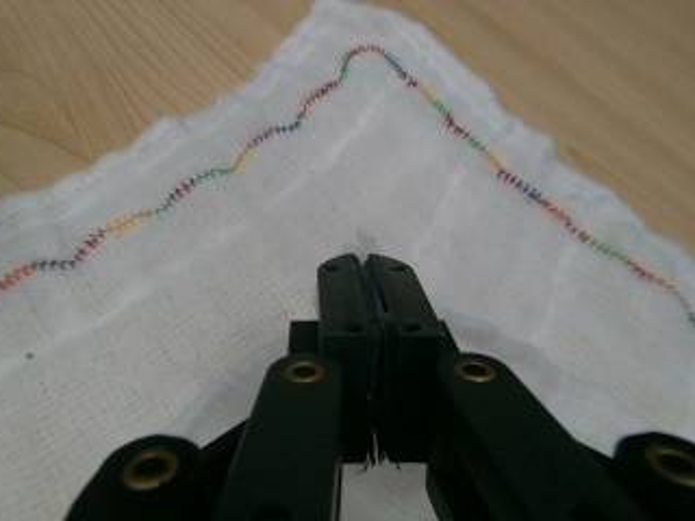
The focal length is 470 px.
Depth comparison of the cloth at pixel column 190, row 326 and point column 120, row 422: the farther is the cloth at pixel column 190, row 326.
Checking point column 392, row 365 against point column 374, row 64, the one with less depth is point column 392, row 365.
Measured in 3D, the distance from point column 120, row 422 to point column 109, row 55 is 148 mm.
